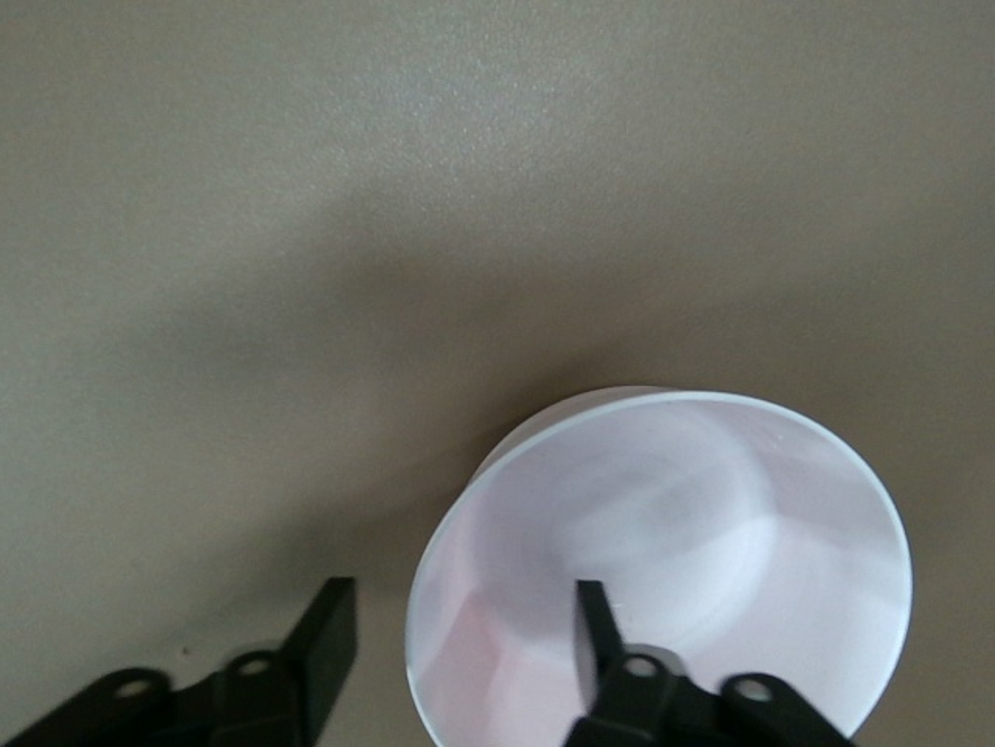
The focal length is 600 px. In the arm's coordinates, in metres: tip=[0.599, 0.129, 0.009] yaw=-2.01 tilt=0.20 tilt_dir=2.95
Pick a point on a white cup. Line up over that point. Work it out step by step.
White cup: pixel (743, 543)
Where the gripper would land: (464, 599)
Error right in the image: about 0.085 m
Error up in the image: about 0.005 m
Image right, in the arm's axes = (cos(yaw), sin(yaw)) = (cos(-2.01), sin(-2.01)) = (-0.425, -0.905)
Image up, in the arm's axes = (-sin(yaw), cos(yaw)) = (0.905, -0.425)
Move = error right * image right + error up * image up = 0.085 * (-0.425, -0.905) + 0.005 * (0.905, -0.425) = (-0.032, -0.079) m
Goal = tip + move = (0.599, 0.129) + (-0.032, -0.079) = (0.567, 0.050) m
Distance to move = sqrt((-0.032)^2 + (-0.079)^2) = 0.085 m
Already lined up (within 0.02 m)? 0.085 >= 0.02, so no
